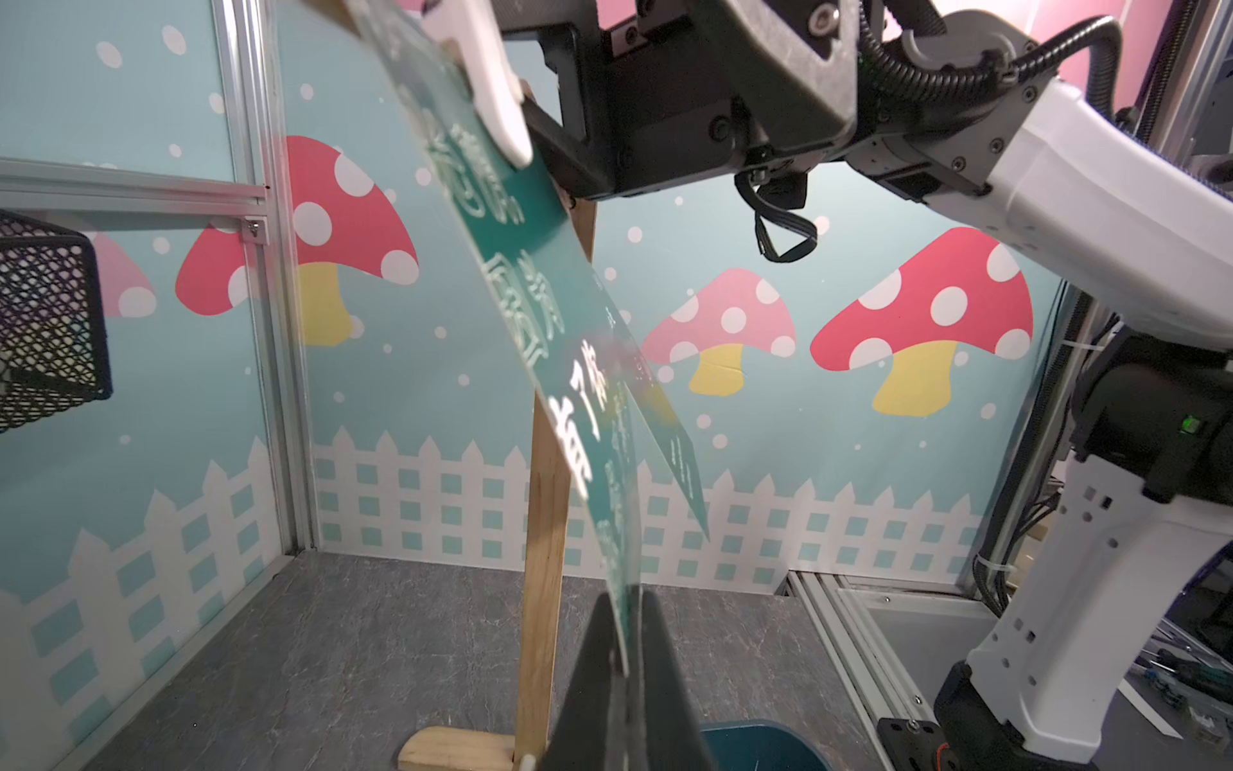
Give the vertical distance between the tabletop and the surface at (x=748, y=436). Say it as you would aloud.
twenty centimetres
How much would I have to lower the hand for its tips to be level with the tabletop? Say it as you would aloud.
thirty-six centimetres
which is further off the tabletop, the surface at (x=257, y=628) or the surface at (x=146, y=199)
the surface at (x=146, y=199)
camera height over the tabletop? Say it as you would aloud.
forty-four centimetres
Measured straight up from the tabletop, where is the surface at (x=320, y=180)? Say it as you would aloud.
forty-five centimetres
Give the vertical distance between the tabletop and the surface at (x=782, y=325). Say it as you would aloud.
thirty-five centimetres
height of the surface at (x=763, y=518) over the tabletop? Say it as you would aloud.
eight centimetres
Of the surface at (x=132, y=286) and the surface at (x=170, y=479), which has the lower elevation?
the surface at (x=170, y=479)
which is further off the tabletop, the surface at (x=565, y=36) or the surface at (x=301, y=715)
the surface at (x=565, y=36)
